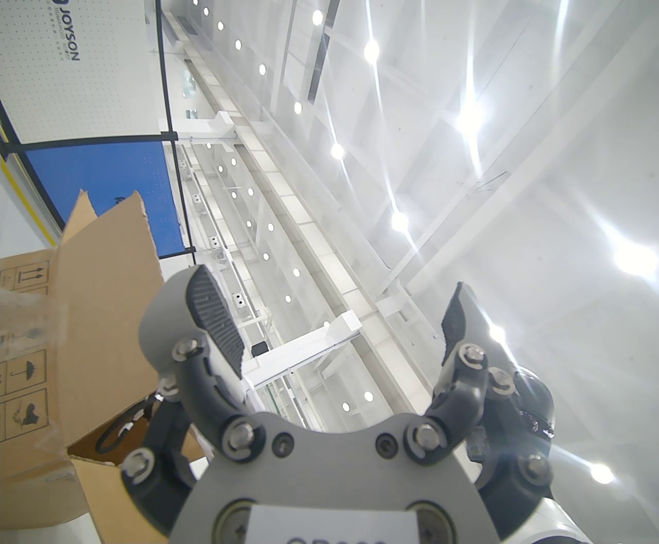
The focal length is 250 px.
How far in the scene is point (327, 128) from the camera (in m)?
3.99

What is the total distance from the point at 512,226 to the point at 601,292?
0.95 metres

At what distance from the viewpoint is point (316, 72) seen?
149.87 inches

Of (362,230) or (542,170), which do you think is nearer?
(542,170)

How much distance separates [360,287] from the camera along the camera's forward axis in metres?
4.40

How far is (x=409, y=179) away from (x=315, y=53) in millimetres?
2536

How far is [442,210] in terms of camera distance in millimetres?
2968

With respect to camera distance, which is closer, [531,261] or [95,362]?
[95,362]

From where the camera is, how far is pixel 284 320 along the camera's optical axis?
6.09m

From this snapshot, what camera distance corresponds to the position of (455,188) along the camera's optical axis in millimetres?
2797

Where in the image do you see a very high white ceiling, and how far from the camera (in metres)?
[515,205], 2.348 metres

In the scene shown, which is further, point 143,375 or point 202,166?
point 202,166

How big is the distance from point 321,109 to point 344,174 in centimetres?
113.6

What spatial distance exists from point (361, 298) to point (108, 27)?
401.7cm

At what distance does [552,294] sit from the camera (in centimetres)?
232.3

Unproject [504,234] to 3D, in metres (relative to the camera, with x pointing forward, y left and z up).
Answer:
(2.509, -1.741, 0.383)

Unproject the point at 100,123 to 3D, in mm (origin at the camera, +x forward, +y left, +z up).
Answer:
(1637, 1694, 1064)

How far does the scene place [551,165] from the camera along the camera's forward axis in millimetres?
2029
